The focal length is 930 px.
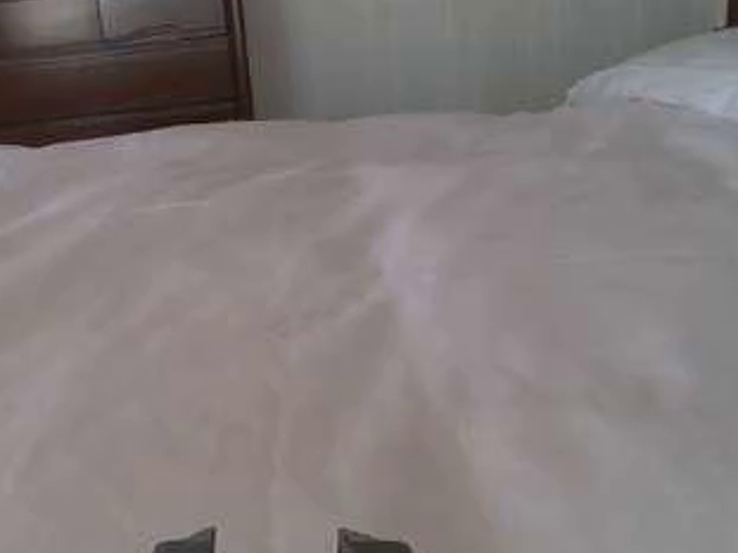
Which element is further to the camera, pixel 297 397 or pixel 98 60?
pixel 98 60

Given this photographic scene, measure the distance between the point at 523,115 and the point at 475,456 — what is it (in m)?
0.958

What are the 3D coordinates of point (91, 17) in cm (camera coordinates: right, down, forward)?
(-77.3, -72.1, 256.8)

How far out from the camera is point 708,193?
2.167 ft

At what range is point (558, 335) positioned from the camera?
0.440 m

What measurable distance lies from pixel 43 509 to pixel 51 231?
1.327 feet

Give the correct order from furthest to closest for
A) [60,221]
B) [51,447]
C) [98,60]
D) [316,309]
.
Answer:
[98,60], [60,221], [316,309], [51,447]

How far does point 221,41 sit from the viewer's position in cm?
263.0

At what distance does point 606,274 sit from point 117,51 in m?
2.340

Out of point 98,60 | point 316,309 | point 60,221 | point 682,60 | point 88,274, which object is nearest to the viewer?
point 316,309

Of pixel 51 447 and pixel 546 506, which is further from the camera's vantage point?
pixel 51 447

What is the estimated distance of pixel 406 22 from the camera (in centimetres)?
313.0

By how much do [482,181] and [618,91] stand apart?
65.7cm

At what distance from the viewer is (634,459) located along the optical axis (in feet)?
1.121

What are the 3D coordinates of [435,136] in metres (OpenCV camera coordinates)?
(0.070, -0.153, 1.062)

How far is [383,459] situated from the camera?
352mm

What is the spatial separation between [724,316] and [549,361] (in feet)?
0.303

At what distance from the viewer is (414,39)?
3.148 m

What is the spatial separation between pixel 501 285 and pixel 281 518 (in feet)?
0.744

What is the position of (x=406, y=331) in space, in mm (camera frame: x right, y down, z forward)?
(18, 27, 467)

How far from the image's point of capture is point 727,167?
743mm

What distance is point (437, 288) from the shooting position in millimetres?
514
